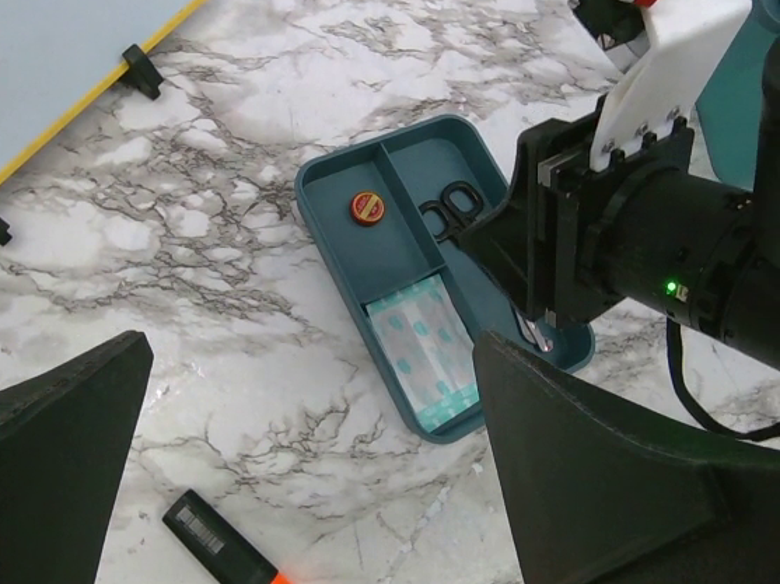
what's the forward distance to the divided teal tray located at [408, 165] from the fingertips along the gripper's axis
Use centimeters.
26.7
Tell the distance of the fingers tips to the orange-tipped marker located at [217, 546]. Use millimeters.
232
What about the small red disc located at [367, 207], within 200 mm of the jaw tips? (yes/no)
No
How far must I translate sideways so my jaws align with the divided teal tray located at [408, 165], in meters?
0.064 to the right
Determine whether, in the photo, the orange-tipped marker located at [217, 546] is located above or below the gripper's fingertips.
Below
